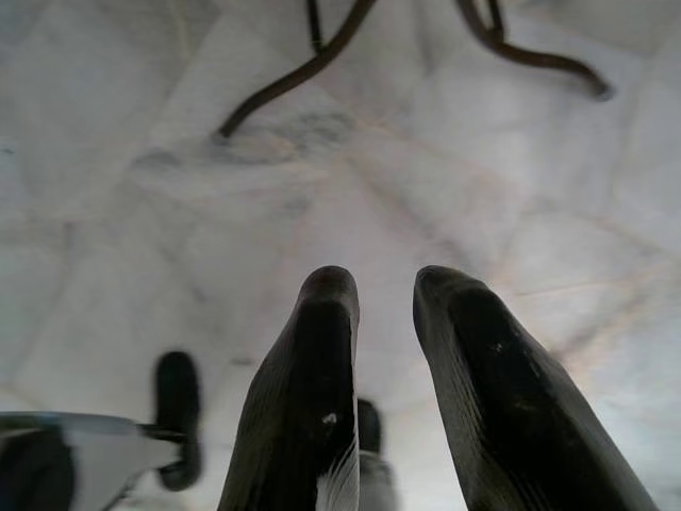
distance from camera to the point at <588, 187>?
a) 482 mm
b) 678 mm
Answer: b
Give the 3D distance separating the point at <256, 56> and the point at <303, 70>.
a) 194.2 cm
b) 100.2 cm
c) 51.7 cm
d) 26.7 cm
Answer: d
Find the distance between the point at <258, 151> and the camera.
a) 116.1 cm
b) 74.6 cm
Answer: b
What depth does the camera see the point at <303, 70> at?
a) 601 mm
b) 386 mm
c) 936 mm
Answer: a
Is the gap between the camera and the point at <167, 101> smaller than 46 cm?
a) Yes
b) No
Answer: b
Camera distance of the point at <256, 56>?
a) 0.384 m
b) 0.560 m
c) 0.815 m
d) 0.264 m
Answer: c
